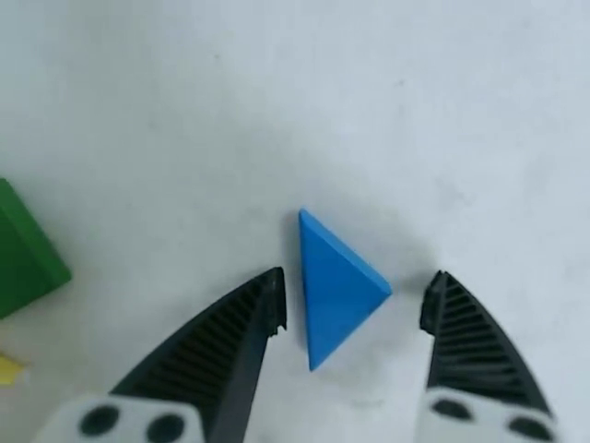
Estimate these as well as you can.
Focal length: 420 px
[request] i need the depth for the surface at (185, 75)
[reply] about 12.9 cm
[request] the depth at the surface at (458, 108)?
[reply] about 12.8 cm
[request] What's the depth of the surface at (370, 338) in this frame?
[reply] about 14.5 cm
[request] The surface at (458, 108) and the surface at (432, 67): distance?
[reply] about 1.5 cm
[request] How far is the surface at (370, 338) located from the surface at (375, 276)?
[reply] about 2.7 cm
[request] If you stretched a string from the surface at (185, 75) straight to the surface at (269, 215), how long would it be?
[reply] about 5.1 cm
